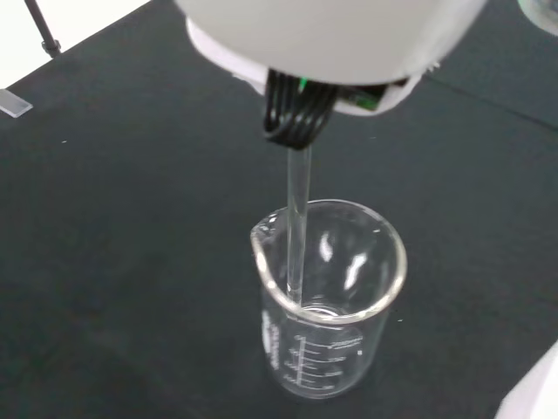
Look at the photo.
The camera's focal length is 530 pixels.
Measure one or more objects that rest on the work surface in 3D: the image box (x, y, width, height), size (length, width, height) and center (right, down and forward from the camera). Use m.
clear glass beaker: [251, 200, 156, 199]; [0.067, 0.066, 0.098]; [0.023, 0.052, 0.282] m

